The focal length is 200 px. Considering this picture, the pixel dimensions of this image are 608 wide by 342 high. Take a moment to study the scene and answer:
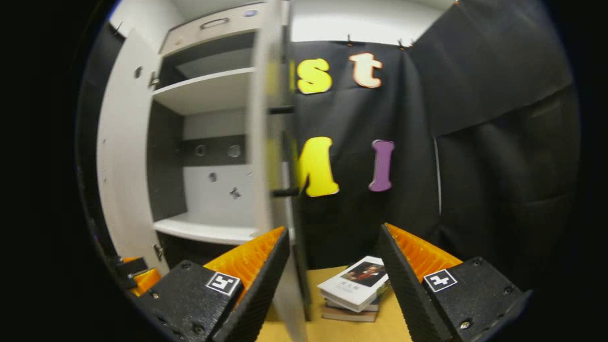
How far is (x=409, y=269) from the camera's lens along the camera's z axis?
0.270 feet

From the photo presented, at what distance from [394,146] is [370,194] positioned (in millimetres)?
306

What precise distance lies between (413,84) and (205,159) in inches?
46.12

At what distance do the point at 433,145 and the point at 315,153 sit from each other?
0.663 meters

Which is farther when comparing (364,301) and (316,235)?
(316,235)

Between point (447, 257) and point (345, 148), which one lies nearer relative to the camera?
point (447, 257)

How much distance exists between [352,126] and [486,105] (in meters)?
0.652

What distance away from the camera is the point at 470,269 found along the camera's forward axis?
5.8 centimetres

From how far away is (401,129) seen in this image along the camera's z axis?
0.945 m

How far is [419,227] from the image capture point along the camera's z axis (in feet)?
3.151

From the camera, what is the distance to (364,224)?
3.072 ft

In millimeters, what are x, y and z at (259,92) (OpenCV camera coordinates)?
(-47, -88, 186)

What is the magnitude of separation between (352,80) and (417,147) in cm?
52.6

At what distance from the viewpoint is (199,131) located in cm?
79.5

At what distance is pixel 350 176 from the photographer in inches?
36.26

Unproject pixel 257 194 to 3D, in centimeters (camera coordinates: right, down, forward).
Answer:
(-4.4, 2.5, 18.7)

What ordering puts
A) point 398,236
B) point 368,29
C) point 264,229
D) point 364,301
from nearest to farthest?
point 398,236, point 264,229, point 364,301, point 368,29

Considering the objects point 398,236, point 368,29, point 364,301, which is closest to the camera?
point 398,236

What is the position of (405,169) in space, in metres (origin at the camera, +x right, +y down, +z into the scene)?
(0.520, -0.006, 0.941)

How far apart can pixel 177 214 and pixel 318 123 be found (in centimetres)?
80.7

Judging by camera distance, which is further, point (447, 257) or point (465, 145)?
point (465, 145)

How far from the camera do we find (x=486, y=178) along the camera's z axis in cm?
58.8

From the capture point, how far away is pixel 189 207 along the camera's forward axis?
81.4 centimetres
